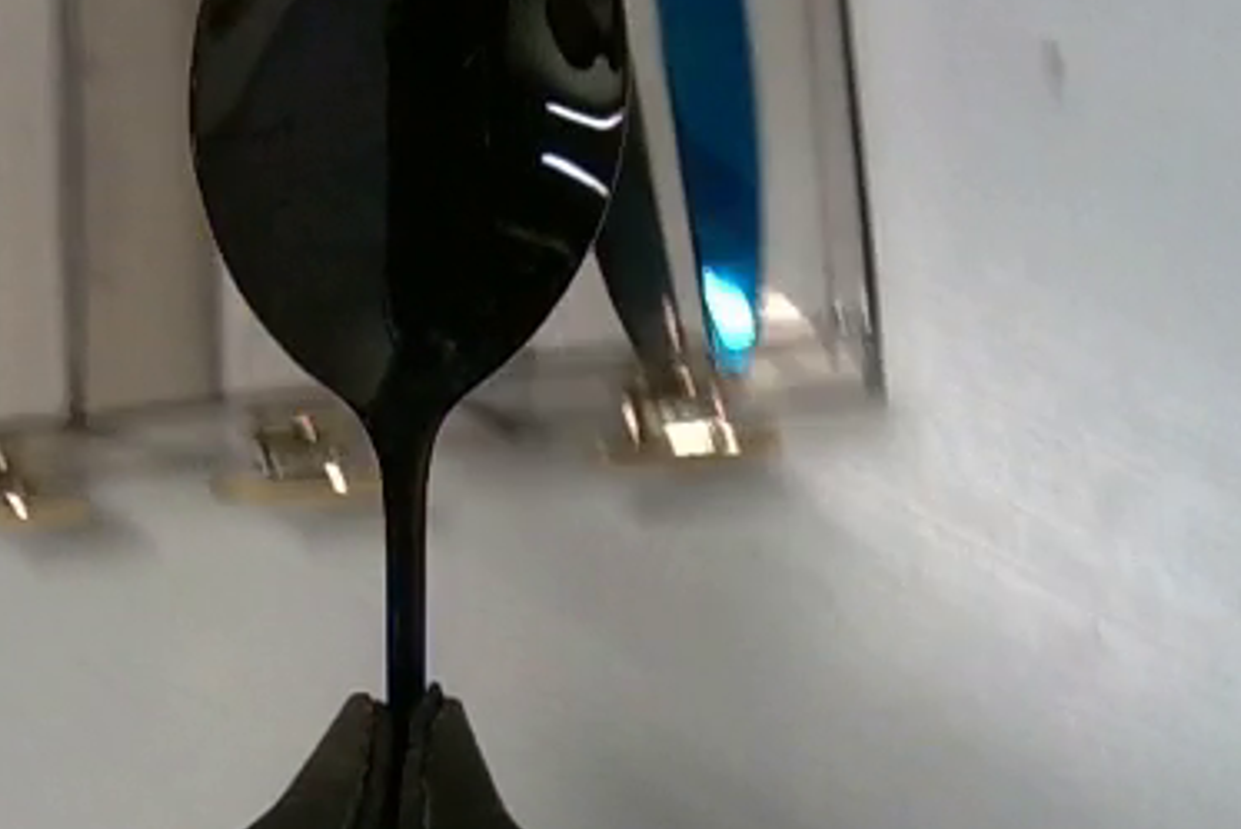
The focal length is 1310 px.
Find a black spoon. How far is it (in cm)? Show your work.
Location: (414, 94)
Opposite edges: (227, 269), (580, 269)
Span in pixels = 580 - 227 = 353 px
True span ≈ 3.4 cm
Depth = focal length · true span / span in pixels = 1310 · 3.4 / 353 = 12.6 cm
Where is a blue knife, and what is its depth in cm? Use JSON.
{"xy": [697, 28], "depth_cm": 28.3}
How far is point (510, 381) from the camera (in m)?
0.298
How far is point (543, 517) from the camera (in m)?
0.297
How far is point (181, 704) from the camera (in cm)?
32.7
